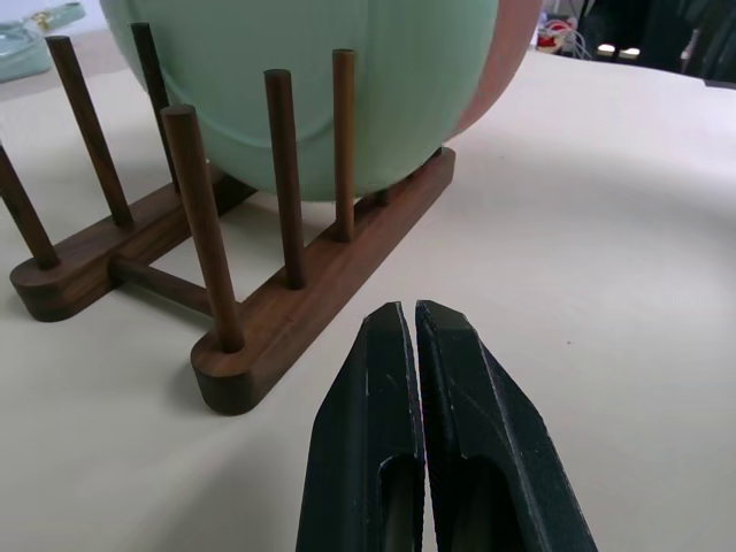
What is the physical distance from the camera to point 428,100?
168mm

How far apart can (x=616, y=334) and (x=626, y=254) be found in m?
0.068

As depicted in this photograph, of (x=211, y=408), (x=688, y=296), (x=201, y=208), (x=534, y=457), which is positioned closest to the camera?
(x=534, y=457)

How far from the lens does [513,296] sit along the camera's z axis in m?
0.206

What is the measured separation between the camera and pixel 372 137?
180 millimetres

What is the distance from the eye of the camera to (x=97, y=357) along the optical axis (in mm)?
167

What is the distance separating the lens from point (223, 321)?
14.2 cm

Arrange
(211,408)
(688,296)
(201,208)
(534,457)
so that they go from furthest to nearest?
(688,296) → (211,408) → (201,208) → (534,457)

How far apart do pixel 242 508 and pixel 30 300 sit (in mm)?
125

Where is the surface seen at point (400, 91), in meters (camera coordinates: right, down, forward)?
(0.012, -0.069, 0.165)

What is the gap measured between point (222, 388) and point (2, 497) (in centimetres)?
6.4

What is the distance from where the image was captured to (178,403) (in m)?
0.153

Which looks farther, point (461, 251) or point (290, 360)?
point (461, 251)

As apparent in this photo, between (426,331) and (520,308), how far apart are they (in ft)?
0.412

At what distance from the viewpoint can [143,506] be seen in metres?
0.124

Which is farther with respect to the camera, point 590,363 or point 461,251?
point 461,251

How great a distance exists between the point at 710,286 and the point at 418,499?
0.734ft

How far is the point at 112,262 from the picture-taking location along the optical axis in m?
0.196

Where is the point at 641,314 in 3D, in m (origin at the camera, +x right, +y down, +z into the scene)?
(0.121, 0.015, 0.198)

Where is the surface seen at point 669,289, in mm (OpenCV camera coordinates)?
(144, 5, 214)

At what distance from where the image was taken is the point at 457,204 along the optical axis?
0.272 meters

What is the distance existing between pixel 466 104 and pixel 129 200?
19.6cm

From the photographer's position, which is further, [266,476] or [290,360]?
[290,360]
